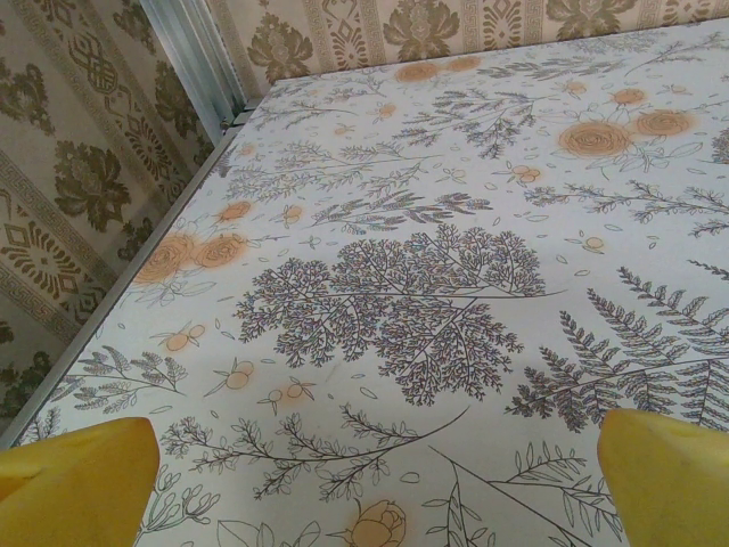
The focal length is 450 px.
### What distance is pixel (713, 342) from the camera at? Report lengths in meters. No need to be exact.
approx. 0.17 m

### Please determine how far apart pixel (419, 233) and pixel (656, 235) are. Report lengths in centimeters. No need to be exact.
approx. 12 cm

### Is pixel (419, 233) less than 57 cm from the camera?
yes

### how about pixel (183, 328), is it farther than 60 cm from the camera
no

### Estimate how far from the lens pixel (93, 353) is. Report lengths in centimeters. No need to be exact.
approx. 24 cm

